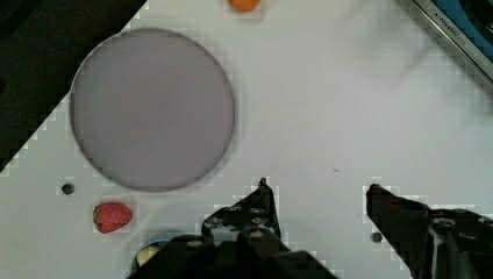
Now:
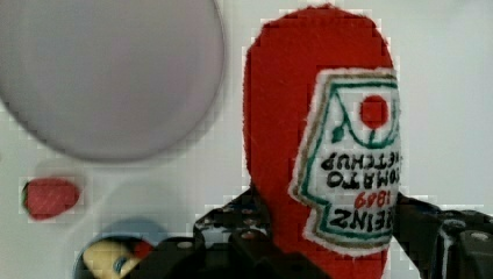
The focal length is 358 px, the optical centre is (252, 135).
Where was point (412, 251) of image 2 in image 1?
on the gripper
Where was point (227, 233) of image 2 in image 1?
on the gripper
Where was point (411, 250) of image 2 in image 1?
on the gripper
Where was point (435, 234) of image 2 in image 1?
on the gripper
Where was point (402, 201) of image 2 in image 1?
on the gripper
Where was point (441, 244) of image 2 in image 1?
on the gripper
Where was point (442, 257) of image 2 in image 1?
on the gripper
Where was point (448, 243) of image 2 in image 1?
on the gripper
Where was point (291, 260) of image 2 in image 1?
on the gripper
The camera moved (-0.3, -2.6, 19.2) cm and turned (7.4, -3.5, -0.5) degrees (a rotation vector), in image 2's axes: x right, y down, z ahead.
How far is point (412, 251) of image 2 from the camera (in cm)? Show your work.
Same point in image 1: it moves with the camera, so can't triangulate
Estimated depth ≈ 13.9 cm
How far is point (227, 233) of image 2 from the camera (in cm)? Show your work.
Same point in image 1: it moves with the camera, so can't triangulate
Estimated depth ≈ 11.2 cm
